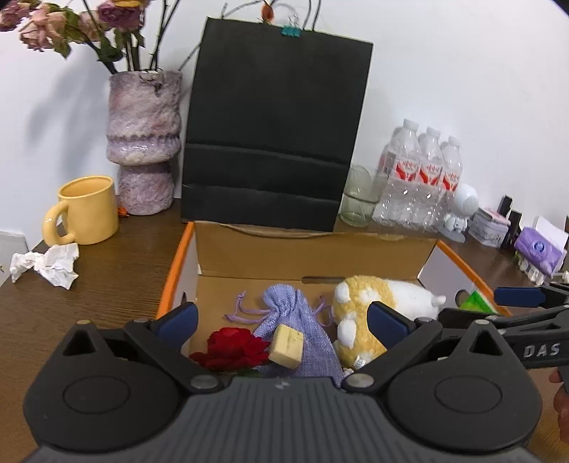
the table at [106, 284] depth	26.0 cm
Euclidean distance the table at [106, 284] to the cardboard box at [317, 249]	25.6 cm
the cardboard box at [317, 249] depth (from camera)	31.0 cm
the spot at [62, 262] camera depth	24.6 cm
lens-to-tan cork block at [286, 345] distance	18.0 cm
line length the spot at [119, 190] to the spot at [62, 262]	19.0 cm
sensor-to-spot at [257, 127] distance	36.2 cm
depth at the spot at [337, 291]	25.0 cm
